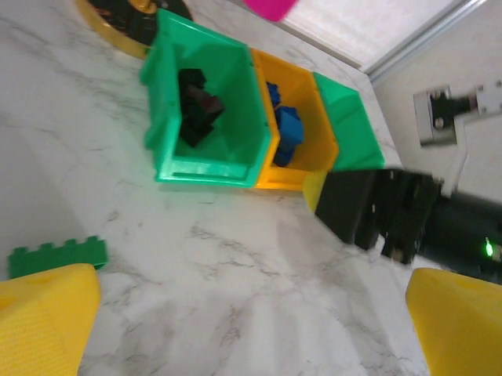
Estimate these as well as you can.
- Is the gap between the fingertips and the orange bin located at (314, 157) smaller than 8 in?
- No
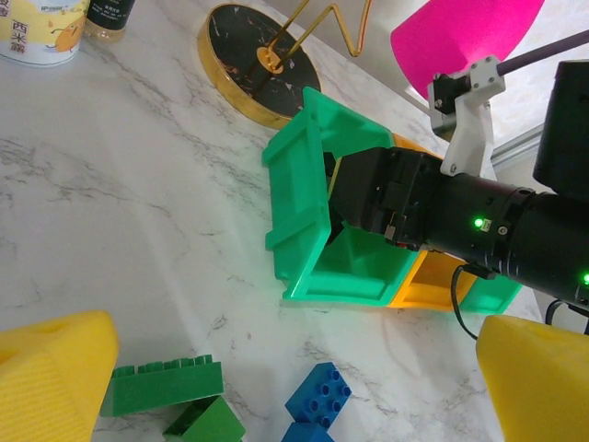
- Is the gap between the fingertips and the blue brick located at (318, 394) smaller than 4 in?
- No
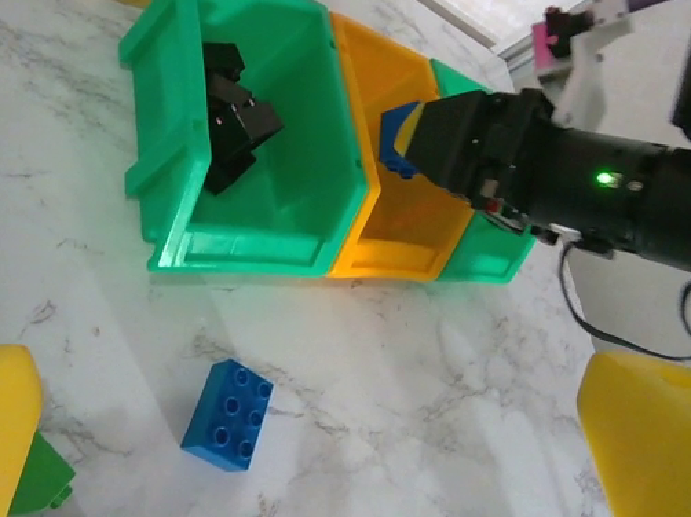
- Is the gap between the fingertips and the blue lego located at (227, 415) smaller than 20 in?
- Yes
